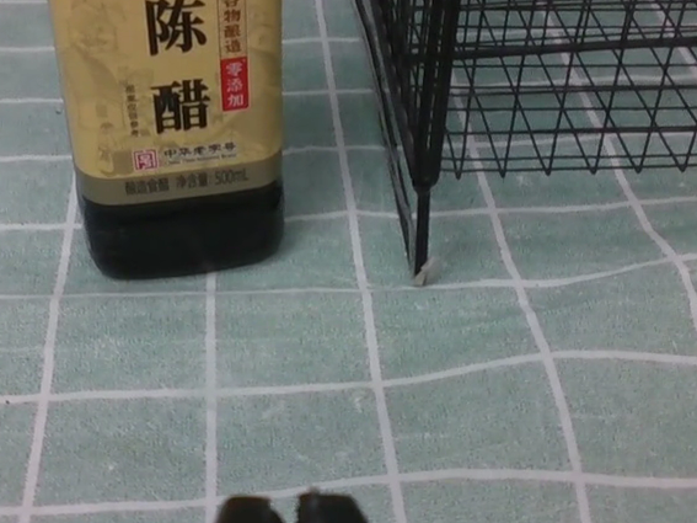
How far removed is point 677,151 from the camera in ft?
1.409

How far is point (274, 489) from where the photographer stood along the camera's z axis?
291 mm

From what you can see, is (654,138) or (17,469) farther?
(654,138)

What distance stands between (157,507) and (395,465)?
0.214 ft

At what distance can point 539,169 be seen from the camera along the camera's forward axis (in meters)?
0.400

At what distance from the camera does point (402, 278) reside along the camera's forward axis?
0.365m

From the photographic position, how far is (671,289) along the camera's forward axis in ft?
1.220

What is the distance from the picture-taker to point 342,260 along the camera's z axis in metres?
0.370

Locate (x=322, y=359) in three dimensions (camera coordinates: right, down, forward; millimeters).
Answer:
(-8, 30, 332)

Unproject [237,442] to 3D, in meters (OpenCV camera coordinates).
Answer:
(-0.030, 0.050, 0.303)

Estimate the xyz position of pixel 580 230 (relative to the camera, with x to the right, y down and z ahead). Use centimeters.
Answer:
(8.0, -1.0, 39.1)

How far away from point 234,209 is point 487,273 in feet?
0.285

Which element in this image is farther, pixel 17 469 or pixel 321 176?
pixel 321 176

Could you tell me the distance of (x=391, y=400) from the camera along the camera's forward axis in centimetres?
32.1

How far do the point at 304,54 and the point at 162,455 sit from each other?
23.5 cm

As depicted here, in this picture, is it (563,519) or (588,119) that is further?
(588,119)

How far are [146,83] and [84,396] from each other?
0.092m

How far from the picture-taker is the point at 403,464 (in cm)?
30.2

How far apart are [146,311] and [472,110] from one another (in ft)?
0.525

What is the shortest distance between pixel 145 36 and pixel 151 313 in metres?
0.085

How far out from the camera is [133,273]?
1.164 feet
